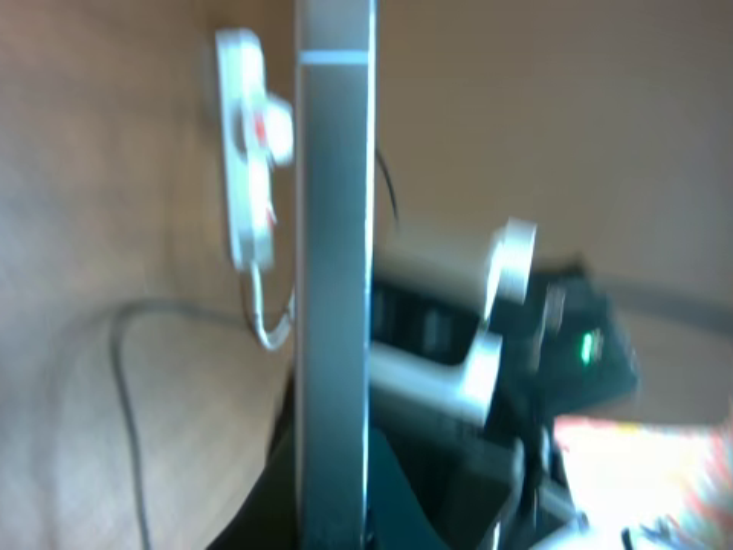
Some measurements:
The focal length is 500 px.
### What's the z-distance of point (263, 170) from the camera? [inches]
Looks like 18.1 inches.

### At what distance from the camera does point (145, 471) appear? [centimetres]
Approximately 32.9 centimetres.

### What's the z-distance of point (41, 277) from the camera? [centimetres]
About 24.1 centimetres from the camera.

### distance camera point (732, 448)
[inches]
I'd estimate 85.2 inches.

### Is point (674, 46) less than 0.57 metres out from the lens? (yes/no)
no

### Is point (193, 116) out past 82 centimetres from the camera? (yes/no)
no

